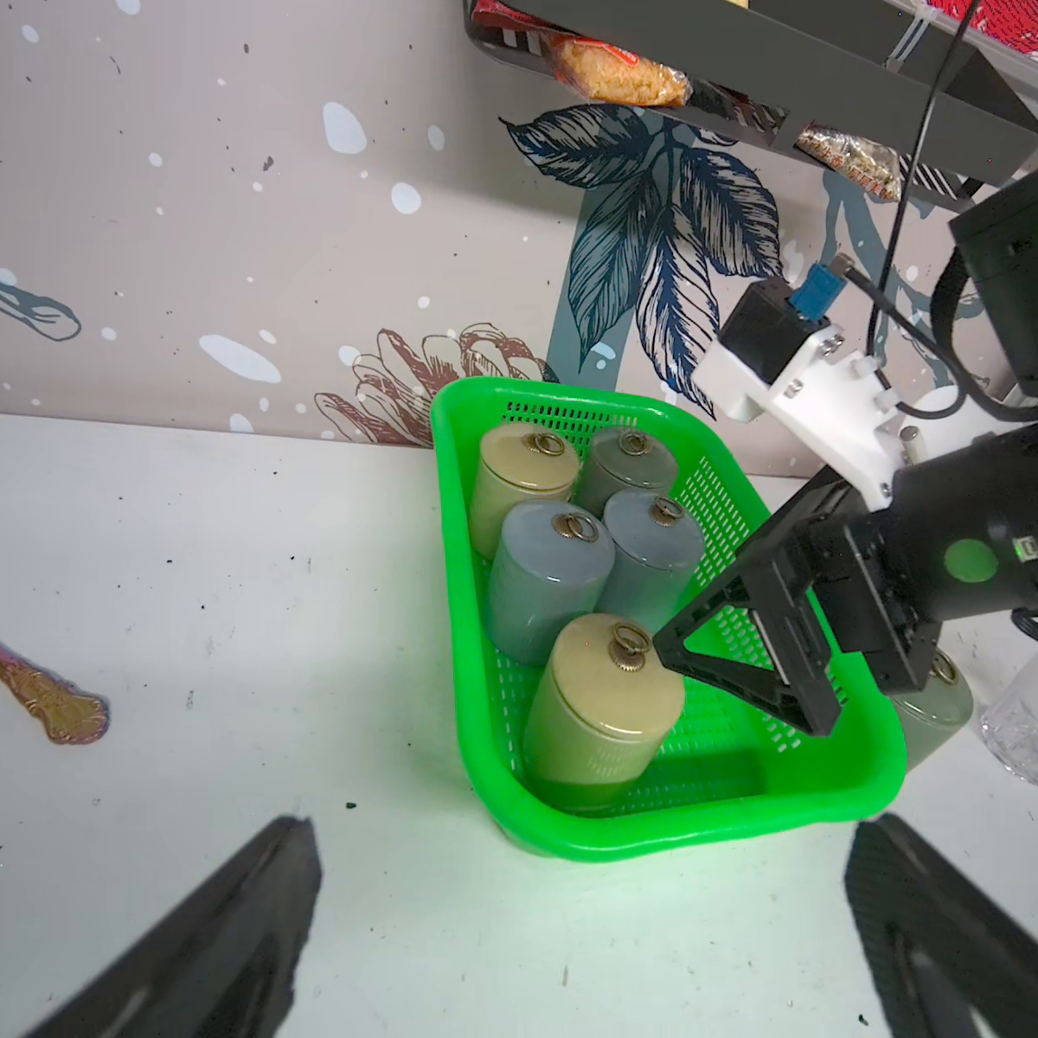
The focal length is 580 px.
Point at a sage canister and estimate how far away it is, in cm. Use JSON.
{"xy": [605, 711], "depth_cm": 30.2}
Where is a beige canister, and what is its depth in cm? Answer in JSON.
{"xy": [530, 463], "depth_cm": 44.0}
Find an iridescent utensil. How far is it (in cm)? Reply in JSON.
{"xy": [69, 711], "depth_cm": 31.6}
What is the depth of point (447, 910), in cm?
30.0
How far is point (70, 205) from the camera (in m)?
0.425
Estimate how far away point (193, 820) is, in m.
0.298
